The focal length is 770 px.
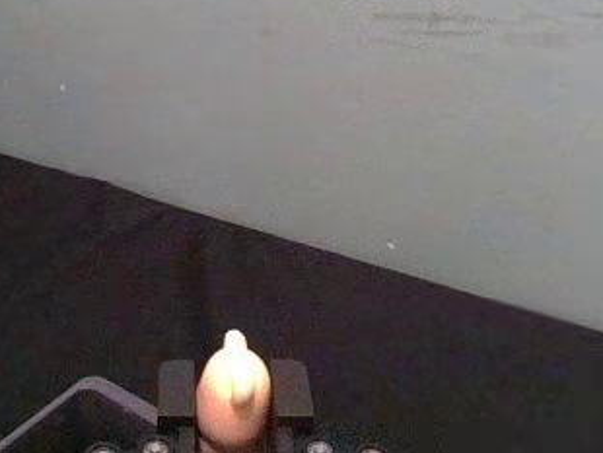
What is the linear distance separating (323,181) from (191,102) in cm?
11.1

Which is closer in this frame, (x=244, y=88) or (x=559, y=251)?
(x=559, y=251)

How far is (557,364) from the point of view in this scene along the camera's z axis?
0.410m

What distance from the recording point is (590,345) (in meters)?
0.423

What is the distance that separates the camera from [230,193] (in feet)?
1.791

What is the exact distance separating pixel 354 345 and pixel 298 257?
92 mm

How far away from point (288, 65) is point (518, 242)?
0.549ft

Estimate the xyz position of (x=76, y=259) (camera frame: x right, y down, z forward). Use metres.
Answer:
(-0.151, 0.023, 0.506)

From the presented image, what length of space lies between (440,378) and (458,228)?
3.81 inches

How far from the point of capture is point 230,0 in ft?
1.543

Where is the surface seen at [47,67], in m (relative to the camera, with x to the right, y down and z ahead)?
(-0.205, -0.128, 0.591)

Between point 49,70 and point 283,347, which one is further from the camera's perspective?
point 49,70

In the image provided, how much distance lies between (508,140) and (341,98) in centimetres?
9.9

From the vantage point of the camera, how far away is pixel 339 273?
48.6 centimetres

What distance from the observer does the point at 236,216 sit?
554mm

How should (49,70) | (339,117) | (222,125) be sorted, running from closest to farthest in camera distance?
(339,117), (222,125), (49,70)

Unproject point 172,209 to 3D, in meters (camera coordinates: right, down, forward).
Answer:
(-0.096, -0.013, 0.563)

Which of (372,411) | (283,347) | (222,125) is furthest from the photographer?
(222,125)

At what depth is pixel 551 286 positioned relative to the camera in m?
0.449

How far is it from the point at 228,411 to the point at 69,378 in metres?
0.280

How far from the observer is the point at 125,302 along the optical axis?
462 mm

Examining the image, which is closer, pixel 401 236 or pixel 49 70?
pixel 401 236

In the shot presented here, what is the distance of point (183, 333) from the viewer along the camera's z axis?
0.436 m
